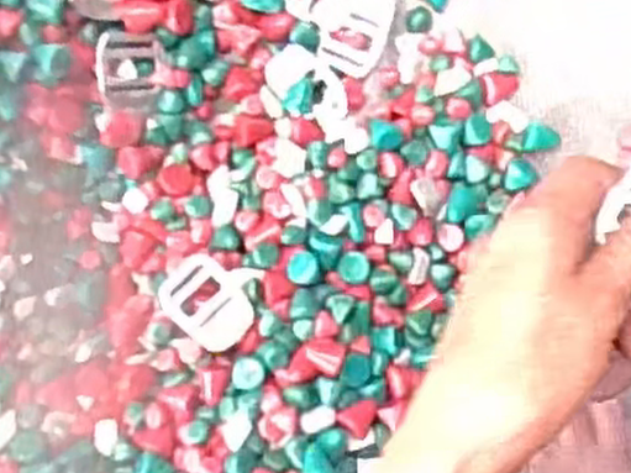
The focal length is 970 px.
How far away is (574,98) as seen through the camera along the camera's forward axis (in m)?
0.450

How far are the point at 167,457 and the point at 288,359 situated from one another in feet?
0.218

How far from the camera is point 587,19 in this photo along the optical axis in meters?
0.448

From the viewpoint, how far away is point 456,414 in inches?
11.23

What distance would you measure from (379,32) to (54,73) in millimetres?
139

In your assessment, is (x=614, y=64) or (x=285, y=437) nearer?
(x=285, y=437)

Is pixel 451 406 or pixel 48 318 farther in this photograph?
pixel 48 318

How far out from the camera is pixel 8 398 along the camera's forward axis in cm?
43.1

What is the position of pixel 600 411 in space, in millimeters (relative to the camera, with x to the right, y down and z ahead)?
(126, 78, 421)

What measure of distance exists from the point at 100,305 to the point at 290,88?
129 mm

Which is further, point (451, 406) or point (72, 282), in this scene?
point (72, 282)

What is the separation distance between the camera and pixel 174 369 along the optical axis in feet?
1.393

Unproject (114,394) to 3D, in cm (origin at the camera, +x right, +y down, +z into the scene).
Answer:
(-8.8, 6.9, 43.1)

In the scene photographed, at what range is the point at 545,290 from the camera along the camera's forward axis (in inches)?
11.66

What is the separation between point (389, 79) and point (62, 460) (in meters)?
0.219

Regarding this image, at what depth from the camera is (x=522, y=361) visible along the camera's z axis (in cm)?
28.7

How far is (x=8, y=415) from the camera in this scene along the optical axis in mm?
429

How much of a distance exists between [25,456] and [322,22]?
0.227m

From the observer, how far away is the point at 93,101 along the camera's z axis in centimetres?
43.3

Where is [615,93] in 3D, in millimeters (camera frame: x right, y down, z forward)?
(141, -67, 449)

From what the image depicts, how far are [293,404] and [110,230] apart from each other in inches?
4.60

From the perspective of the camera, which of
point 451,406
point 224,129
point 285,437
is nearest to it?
point 451,406

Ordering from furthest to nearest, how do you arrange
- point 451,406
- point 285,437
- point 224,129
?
point 224,129
point 285,437
point 451,406
